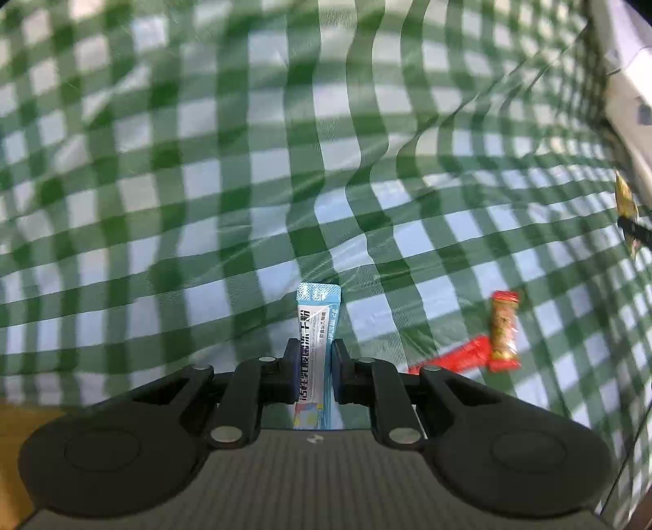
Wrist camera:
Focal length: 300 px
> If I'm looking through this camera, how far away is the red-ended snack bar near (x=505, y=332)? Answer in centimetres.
21.5 centimetres
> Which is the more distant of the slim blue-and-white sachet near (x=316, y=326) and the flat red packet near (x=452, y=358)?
The flat red packet
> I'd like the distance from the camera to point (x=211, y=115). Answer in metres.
0.213 metres
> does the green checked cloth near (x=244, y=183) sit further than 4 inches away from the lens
Yes
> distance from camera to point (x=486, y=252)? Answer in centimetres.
25.1 centimetres
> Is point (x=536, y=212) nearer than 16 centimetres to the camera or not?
No
